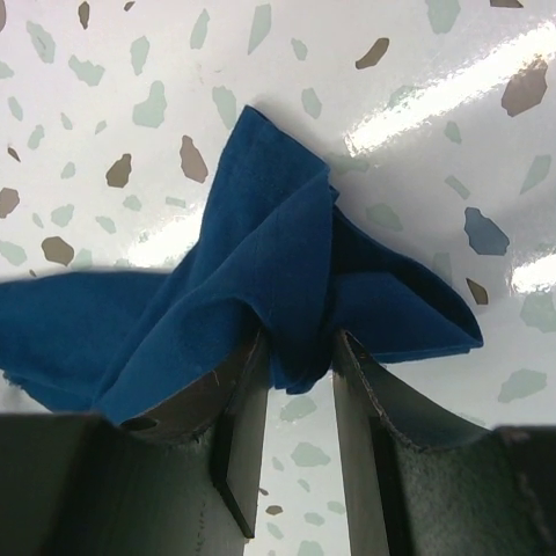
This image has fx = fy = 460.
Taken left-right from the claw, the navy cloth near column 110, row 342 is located 0.10 m to the left.
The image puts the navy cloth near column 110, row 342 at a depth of 0.23 m.
